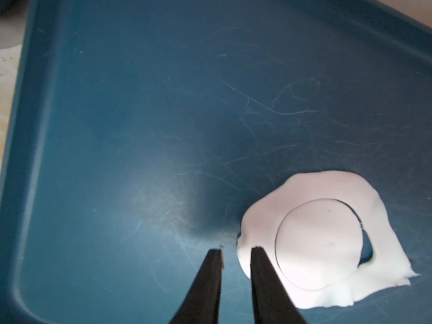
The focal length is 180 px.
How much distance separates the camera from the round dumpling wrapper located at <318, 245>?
121mm
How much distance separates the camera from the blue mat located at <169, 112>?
116mm
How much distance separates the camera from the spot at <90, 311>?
139mm
